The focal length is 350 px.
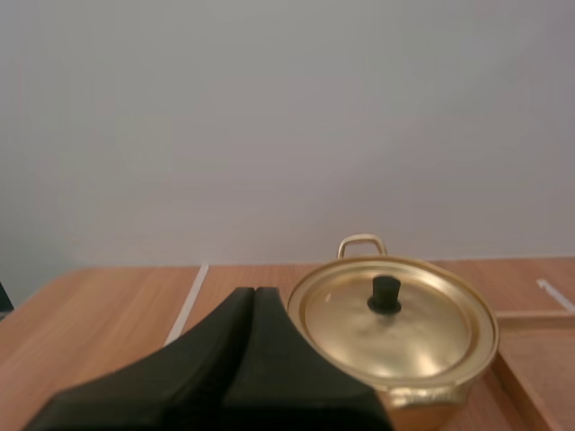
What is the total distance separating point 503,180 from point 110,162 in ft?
1.681

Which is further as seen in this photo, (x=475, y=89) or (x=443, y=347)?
(x=475, y=89)

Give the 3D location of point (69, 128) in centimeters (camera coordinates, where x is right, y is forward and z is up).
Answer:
(-28.2, 43.5, 10.8)

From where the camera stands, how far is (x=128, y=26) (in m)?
0.382

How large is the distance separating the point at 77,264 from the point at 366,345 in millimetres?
465

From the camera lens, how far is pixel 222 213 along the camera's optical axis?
48.1cm

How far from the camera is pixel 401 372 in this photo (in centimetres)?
23.5

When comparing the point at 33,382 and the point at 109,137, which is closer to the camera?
the point at 33,382

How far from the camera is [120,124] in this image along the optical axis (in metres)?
0.431

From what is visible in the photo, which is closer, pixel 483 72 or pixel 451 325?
pixel 451 325

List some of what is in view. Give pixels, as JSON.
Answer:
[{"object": "loop handle", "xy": [361, 243]}]

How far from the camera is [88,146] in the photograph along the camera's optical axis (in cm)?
44.4

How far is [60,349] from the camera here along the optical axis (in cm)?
36.4

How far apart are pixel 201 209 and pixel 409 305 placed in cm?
30.3

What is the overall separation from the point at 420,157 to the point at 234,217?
25.7 centimetres

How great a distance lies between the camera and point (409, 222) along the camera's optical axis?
0.480m

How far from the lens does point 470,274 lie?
0.467m

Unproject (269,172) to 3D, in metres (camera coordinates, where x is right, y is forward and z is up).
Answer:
(-0.031, 0.454, 0.054)
